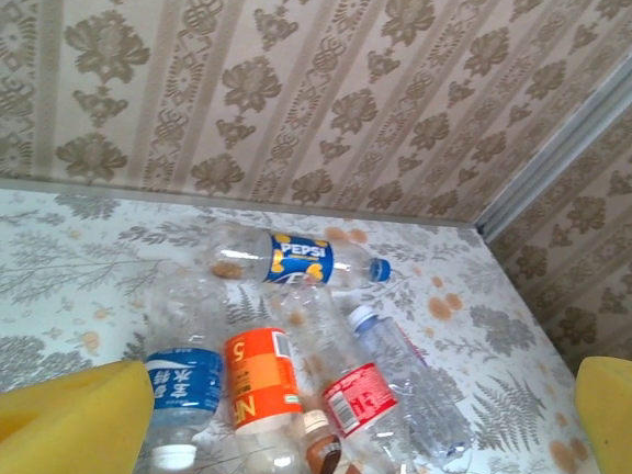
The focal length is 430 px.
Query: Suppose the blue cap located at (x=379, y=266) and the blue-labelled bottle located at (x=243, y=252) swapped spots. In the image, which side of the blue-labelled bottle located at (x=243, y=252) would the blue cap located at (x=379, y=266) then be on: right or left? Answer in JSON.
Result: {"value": "left"}
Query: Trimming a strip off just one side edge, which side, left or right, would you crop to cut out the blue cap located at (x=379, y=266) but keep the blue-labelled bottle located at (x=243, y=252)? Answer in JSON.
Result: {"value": "right"}
